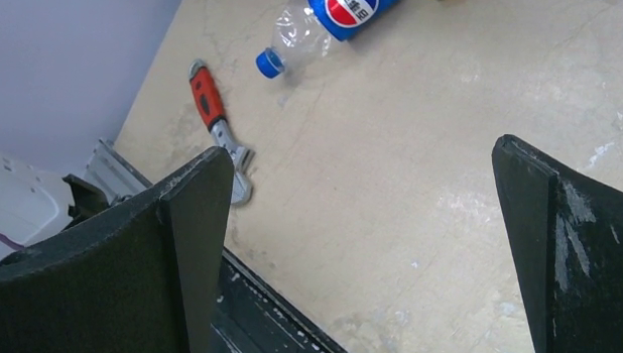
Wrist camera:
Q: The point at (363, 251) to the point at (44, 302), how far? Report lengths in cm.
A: 33.4 centimeters
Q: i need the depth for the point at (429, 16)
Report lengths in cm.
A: 41.6 centimeters
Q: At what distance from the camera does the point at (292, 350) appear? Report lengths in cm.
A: 40.7 centimeters
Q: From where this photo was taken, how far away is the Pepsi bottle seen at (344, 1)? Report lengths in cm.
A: 41.8 centimeters
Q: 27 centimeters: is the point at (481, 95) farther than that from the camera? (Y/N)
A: Y
